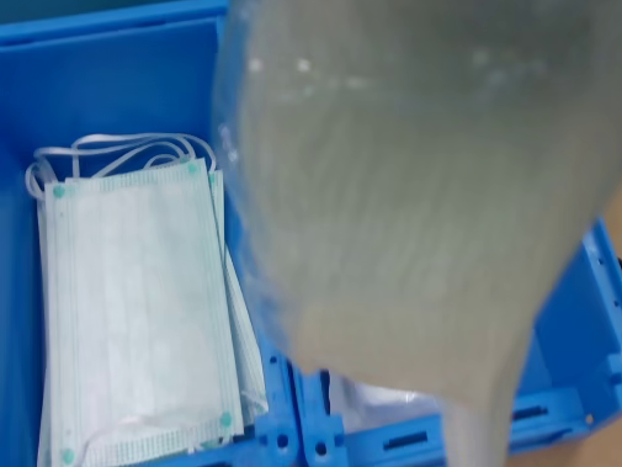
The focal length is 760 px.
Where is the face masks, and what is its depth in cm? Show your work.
Pixel: (136, 301)
Edge pixels: (43, 309), (242, 301)
Span in pixels = sqrt((242 - 43)^2 + (309 - 301)^2) = 199 px
Real span ≈ 10.9 cm
Distance = focal length * real span / span in pixels = 760 * 10.9 / 199 = 41.6 cm
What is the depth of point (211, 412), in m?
0.403
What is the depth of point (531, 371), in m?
0.440
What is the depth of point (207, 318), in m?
0.432
